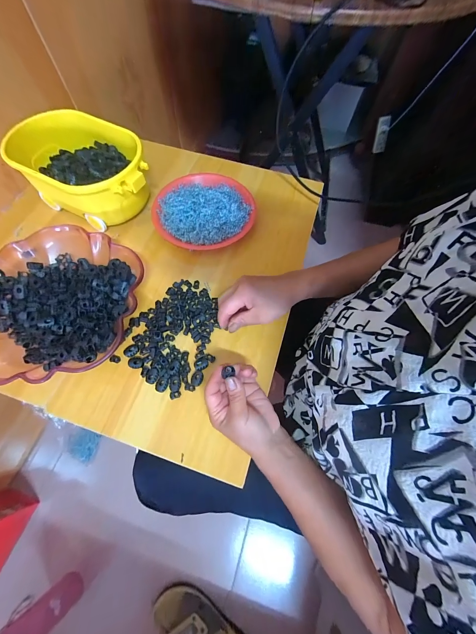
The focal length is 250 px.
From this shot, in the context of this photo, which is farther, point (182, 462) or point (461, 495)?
point (182, 462)

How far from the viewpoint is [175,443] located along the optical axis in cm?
33.7

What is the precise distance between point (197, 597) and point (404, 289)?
86.6cm

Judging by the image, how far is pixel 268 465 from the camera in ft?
0.997

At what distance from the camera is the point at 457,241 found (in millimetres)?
197

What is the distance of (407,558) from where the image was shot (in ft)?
0.608

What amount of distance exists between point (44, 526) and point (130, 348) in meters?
0.714

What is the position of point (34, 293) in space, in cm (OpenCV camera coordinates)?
(-31.2, -3.6, 37.7)

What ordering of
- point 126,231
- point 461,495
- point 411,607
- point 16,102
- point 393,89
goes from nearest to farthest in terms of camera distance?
1. point 461,495
2. point 411,607
3. point 126,231
4. point 16,102
5. point 393,89

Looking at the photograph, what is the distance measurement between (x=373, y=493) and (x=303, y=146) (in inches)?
59.47

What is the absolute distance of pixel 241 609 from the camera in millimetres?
618

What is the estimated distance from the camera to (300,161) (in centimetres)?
132.8

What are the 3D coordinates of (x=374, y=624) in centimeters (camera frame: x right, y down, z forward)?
(13.1, 29.6, 23.7)

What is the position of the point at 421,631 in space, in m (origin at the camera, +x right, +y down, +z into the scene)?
(0.123, 0.210, 0.165)

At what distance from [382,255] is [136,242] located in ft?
1.393

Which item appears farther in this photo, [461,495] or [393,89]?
[393,89]

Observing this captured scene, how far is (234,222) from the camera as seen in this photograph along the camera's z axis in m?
0.464

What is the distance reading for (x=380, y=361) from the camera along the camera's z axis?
0.704ft

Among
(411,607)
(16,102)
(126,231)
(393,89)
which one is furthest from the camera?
(393,89)

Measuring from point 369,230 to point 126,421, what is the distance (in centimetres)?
116.9

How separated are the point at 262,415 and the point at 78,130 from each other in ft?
1.981

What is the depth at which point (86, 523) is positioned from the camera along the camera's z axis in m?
0.689

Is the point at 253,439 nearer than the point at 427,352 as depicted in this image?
No
